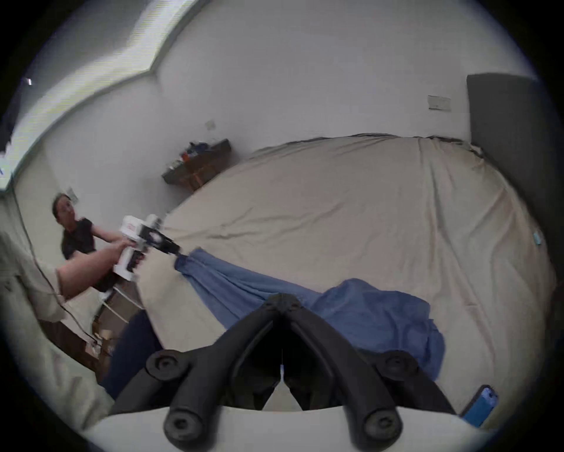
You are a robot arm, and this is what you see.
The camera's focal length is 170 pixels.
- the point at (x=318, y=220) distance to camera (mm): 464
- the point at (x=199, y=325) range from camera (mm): 318
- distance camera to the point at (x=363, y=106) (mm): 870
